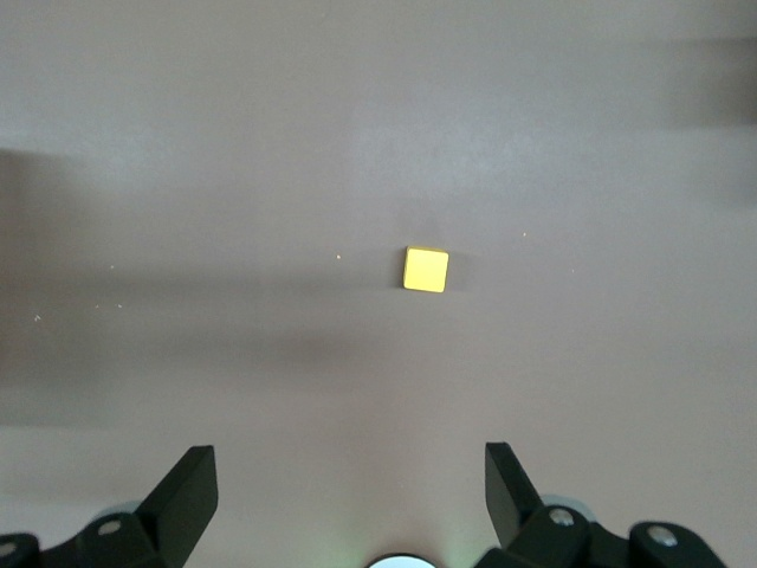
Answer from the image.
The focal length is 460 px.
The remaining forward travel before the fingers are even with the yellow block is 41 centimetres.
